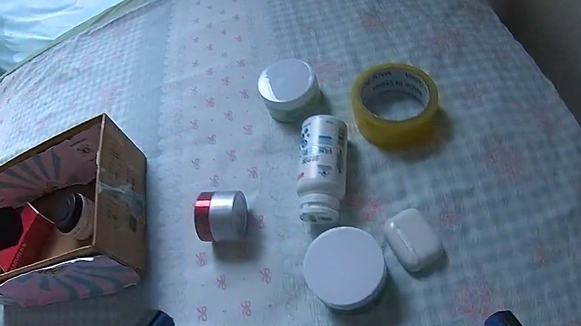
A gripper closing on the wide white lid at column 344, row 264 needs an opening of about 6.7 cm.
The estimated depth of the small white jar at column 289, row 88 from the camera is 39.6 cm.
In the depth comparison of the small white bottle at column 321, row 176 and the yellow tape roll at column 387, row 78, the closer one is the small white bottle.
